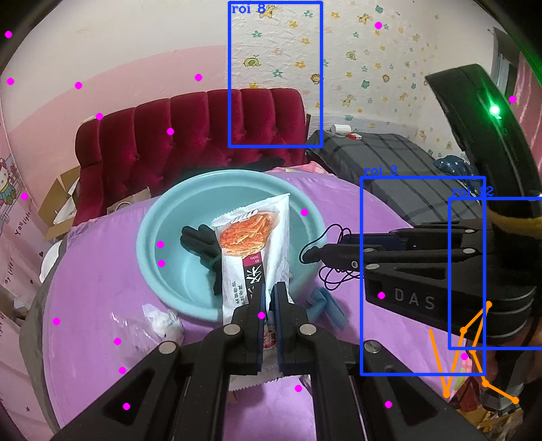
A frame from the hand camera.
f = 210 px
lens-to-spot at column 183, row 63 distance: 0.70 metres
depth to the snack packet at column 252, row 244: 0.15 metres
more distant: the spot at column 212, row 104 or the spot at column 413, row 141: the spot at column 413, row 141
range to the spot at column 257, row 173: 0.36 metres
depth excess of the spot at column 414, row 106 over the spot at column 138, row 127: 0.65 metres
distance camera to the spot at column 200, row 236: 0.34 metres
